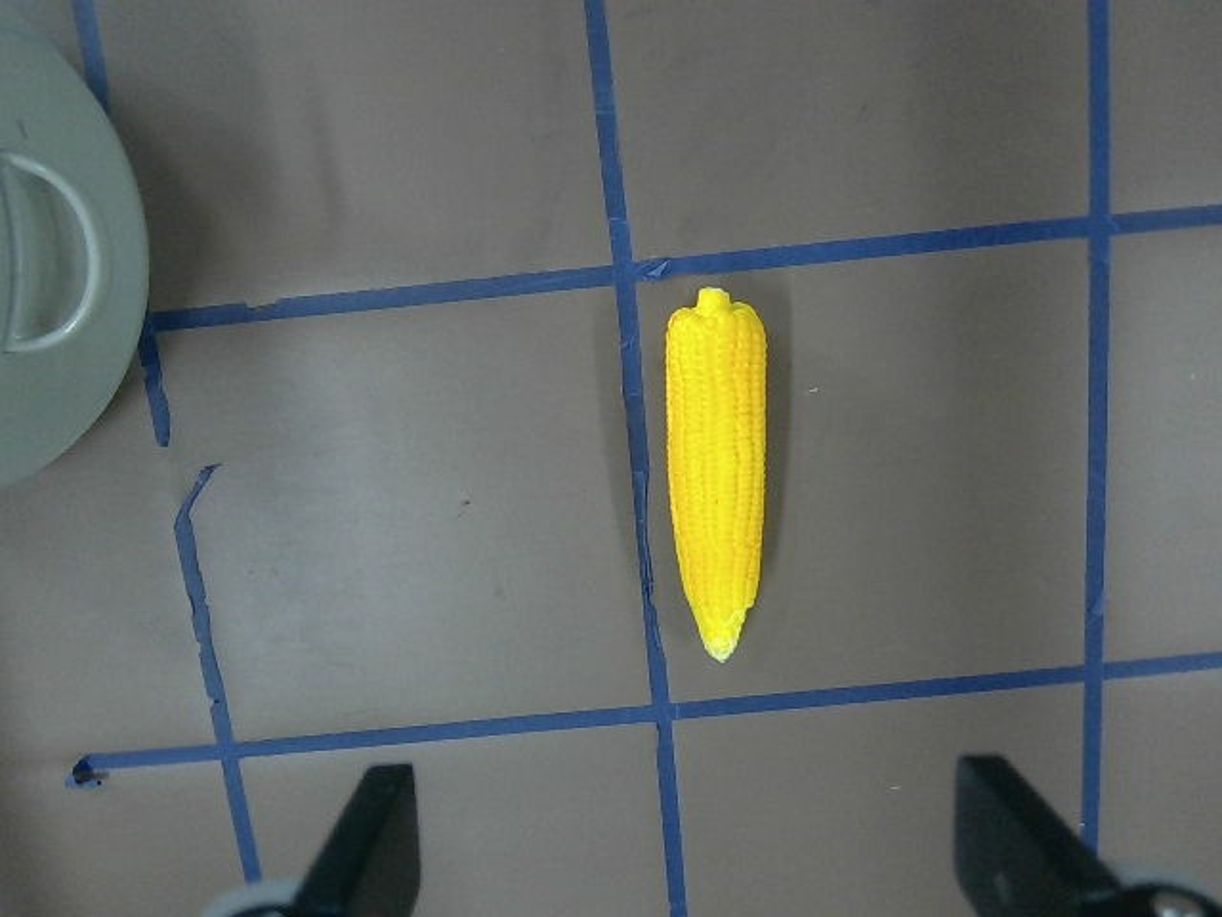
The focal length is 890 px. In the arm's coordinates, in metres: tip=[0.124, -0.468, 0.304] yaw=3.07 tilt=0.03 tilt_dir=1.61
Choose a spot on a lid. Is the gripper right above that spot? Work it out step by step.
Lid: at (73, 243)
Where the gripper would land: (640, 490)
Gap right in the image ~ -0.220 m
Gap up in the image ~ 0.123 m
Image right, in the arm's axes = (cos(yaw), sin(yaw)) = (cos(3.07), sin(3.07)) = (-0.997, 0.072)
Image up, in the arm's axes = (-sin(yaw), cos(yaw)) = (-0.072, -0.997)
Move = gap right * image right + gap up * image up = -0.220 * (-0.997, 0.072) + 0.123 * (-0.072, -0.997) = (0.210, -0.138) m
Goal = tip + move = (0.124, -0.468) + (0.210, -0.138) = (0.334, -0.606) m
Distance to move = sqrt(0.210**2 + (-0.138)**2) = 0.251 m
Lined up (within 0.02 m)? 0.251 >= 0.02, so no
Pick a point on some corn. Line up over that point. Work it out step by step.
Corn: at (715, 339)
Where the gripper would land: (640, 490)
Gap right in the image ~ 0.034 m
Gap up in the image ~ 0.079 m
Image right, in the arm's axes = (cos(yaw), sin(yaw)) = (cos(3.07), sin(3.07)) = (-0.997, 0.072)
Image up, in the arm's axes = (-sin(yaw), cos(yaw)) = (-0.072, -0.997)
Move = gap right * image right + gap up * image up = 0.034 * (-0.997, 0.072) + 0.079 * (-0.072, -0.997) = (-0.040, -0.076) m
Goal = tip + move = (0.124, -0.468) + (-0.040, -0.076) = (0.084, -0.544) m
Distance to move = sqrt((-0.040)**2 + (-0.076)**2) = 0.086 m
Lined up already (within 0.02 m)? 0.086 >= 0.02, so no
